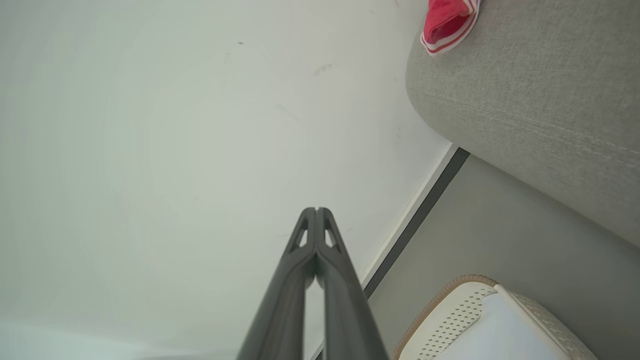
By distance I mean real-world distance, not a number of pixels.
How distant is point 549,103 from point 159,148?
63.7 centimetres

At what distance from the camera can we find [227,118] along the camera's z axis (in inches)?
20.47

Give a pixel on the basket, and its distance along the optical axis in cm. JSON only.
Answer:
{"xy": [450, 310], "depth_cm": 43.4}

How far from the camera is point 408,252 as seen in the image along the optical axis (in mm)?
747

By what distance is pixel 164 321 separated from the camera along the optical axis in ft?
2.613

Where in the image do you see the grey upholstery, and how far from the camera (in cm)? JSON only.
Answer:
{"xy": [540, 100], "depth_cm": 17.4}

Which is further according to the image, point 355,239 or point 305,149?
point 355,239

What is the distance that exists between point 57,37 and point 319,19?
48.4 centimetres

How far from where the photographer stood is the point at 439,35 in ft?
0.749

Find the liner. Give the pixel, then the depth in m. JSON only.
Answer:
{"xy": [490, 330], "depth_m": 0.417}

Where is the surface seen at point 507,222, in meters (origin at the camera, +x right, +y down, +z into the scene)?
(0.397, 0.048, 0.496)

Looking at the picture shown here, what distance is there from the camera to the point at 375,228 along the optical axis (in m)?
0.716

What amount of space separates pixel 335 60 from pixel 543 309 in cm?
56.7

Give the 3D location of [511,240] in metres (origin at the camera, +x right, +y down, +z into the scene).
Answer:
(0.393, 0.084, 0.479)

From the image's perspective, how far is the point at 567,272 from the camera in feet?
1.240

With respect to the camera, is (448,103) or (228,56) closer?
(448,103)

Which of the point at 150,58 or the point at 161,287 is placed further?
the point at 161,287

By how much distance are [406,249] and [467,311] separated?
327 mm

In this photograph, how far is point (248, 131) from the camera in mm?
538

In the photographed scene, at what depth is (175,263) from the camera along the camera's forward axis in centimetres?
68.8
